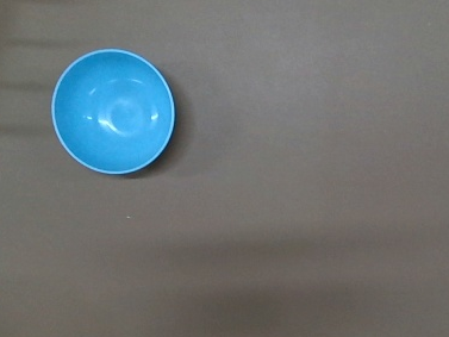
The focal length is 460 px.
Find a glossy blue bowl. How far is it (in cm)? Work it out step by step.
Location: (111, 100)
Opposite edges: (113, 49), (113, 173)
Size in pixels = 173 - 49 = 124 px
Real size ≈ 13.7 cm
Depth = focal length * real size / size in pixels = 460 * 13.7 / 124 = 50.8 cm
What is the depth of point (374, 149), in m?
0.553
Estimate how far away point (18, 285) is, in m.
0.575
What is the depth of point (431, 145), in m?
0.553
